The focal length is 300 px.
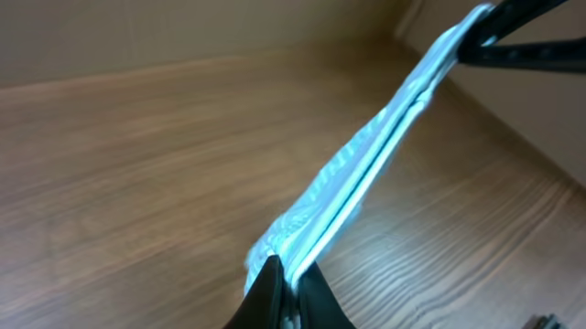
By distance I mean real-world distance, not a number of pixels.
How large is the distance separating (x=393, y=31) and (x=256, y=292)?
3.357 feet

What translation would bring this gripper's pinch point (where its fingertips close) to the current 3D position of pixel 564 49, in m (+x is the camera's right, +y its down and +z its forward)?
(0.124, -0.086, 0.038)

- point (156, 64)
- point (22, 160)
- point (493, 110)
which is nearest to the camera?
point (22, 160)

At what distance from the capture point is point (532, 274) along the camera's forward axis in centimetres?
49.3

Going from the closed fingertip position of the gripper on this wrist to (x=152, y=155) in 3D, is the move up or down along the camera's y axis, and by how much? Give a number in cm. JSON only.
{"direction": "up", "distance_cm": 4.9}

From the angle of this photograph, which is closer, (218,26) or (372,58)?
(218,26)

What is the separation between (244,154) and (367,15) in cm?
57.6

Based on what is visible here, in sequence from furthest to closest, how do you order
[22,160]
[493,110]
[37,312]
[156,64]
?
[493,110], [156,64], [22,160], [37,312]

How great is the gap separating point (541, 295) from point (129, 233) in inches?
24.95

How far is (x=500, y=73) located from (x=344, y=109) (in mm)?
432

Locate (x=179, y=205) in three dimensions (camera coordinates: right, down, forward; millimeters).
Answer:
(-166, 58, 433)

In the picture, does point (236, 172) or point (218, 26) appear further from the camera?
point (218, 26)

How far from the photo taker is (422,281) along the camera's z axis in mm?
443

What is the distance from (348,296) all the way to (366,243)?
9.0 centimetres

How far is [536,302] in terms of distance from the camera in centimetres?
46.4

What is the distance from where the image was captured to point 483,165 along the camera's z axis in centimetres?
63.6

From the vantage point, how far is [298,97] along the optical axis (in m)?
0.640

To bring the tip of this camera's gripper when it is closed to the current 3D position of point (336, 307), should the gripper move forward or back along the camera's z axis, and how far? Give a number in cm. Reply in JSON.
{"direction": "back", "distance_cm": 3.3}

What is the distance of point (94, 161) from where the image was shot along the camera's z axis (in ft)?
1.463

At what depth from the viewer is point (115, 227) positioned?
39.4 cm

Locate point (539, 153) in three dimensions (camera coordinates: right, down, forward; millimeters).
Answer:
(595, -30, 710)

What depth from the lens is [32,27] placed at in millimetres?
445

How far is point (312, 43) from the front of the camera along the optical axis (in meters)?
0.786

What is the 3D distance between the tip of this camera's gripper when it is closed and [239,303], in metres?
0.316

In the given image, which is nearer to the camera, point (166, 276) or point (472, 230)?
point (166, 276)

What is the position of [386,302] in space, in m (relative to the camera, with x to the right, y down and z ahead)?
(0.130, 0.191, 0.413)

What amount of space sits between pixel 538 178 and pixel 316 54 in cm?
58.8
